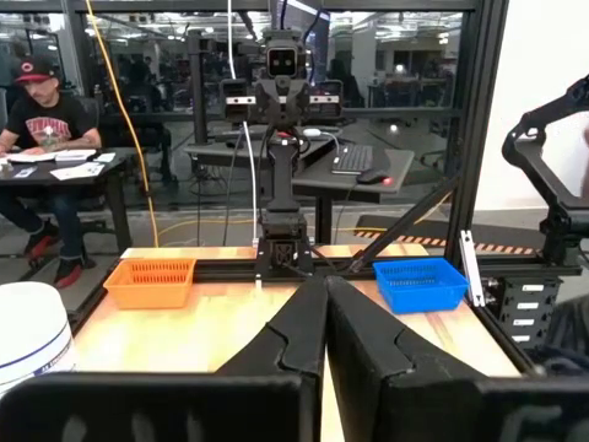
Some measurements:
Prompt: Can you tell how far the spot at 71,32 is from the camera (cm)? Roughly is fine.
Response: Roughly 284 cm from the viewpoint.

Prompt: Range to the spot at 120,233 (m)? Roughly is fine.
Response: The spot at 120,233 sits about 2.39 m away.

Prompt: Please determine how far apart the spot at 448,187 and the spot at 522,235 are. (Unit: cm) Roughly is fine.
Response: Roughly 45 cm.

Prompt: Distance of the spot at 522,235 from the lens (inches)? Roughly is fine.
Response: Roughly 42 in.

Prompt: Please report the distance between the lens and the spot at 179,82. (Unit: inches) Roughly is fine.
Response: Its depth is about 127 in.

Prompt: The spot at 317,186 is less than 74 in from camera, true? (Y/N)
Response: Y

